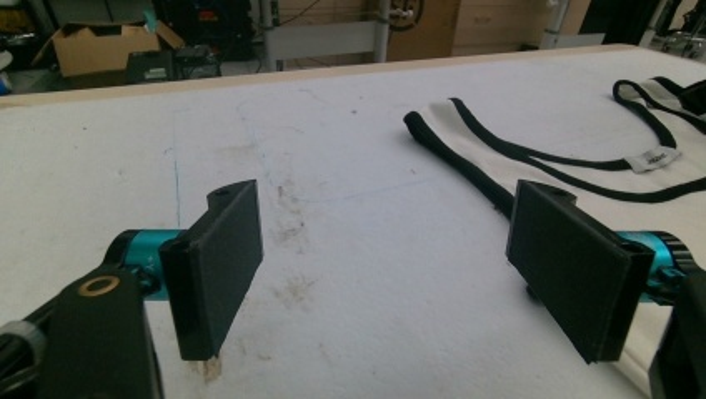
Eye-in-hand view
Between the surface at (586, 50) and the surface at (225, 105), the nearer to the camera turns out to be the surface at (225, 105).
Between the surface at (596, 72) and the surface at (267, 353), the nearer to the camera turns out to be the surface at (267, 353).
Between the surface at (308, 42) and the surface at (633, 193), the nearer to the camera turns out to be the surface at (633, 193).
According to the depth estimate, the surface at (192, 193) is 0.213 meters from the camera.
